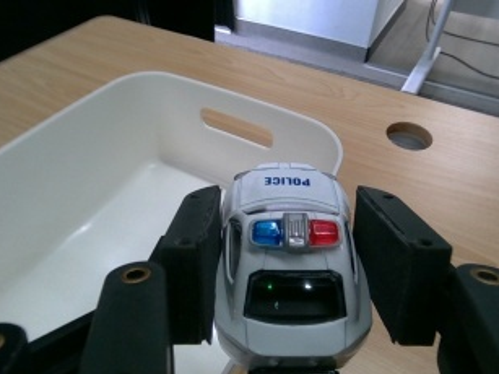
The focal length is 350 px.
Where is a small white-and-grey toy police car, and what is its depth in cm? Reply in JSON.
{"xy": [293, 304], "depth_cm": 7.4}
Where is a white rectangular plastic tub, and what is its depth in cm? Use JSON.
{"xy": [56, 212], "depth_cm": 27.7}
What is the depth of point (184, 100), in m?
0.299
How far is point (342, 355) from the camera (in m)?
0.070
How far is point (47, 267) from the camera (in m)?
0.274
